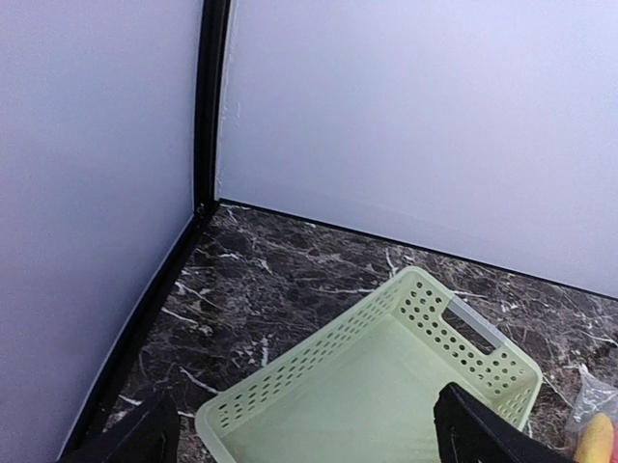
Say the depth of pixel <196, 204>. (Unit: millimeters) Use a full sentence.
From where the picture was taken, pixel <196, 204> is about 559 millimeters away.

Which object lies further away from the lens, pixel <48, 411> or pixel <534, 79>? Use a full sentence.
Of pixel <48, 411> and pixel <534, 79>, the more remote from the camera is pixel <534, 79>.

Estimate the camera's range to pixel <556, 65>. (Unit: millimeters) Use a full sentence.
Measured from the camera, pixel <556, 65> is 347 millimeters away.

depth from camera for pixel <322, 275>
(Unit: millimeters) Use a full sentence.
Pixel <322, 275> has a depth from the camera of 454 millimeters.

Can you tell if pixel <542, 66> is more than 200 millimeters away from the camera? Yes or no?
yes

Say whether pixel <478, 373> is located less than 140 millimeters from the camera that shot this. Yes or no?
no

